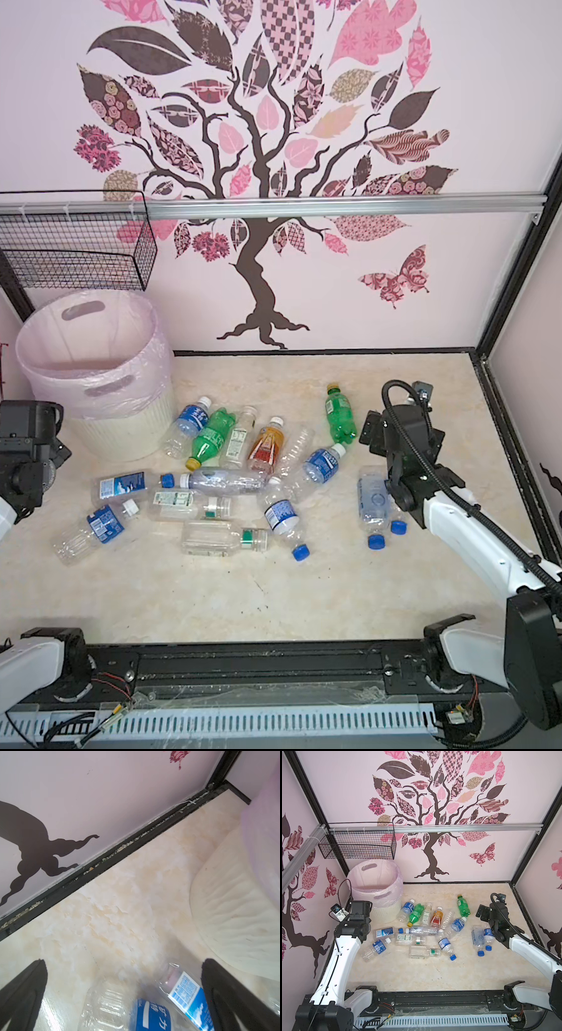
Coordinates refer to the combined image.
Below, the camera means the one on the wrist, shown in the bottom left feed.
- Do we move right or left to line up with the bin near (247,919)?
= right
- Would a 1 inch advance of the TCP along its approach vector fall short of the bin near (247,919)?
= Yes.
